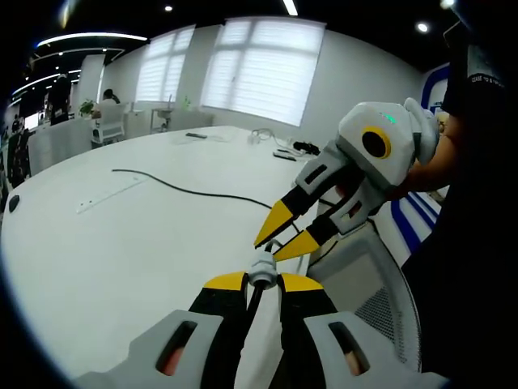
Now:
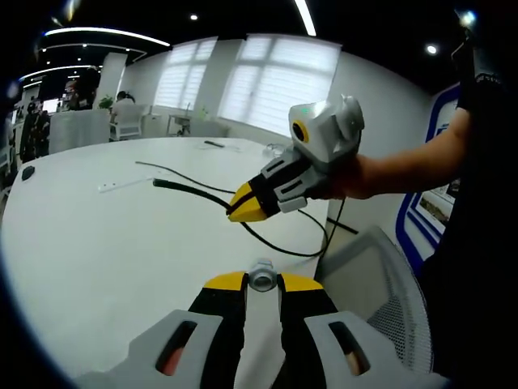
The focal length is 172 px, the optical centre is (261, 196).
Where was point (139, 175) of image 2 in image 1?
[116, 186]
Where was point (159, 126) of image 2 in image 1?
[143, 121]
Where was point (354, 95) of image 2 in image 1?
[341, 73]
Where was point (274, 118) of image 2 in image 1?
[259, 102]
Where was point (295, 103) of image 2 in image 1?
[279, 85]
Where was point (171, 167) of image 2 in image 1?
[147, 171]
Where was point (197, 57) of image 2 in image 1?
[176, 48]
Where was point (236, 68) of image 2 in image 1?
[216, 54]
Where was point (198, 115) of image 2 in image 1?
[181, 106]
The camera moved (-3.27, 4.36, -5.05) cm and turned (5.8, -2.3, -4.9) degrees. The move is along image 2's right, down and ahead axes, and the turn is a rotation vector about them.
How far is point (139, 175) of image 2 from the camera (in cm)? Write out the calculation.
In image 1: (116, 186)
Lens distortion: too large to triangulate
Estimated depth ≈ 49.0 cm
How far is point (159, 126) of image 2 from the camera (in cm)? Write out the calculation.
In image 1: (143, 121)
Lens distortion: too large to triangulate
Estimated depth ≈ 298.3 cm
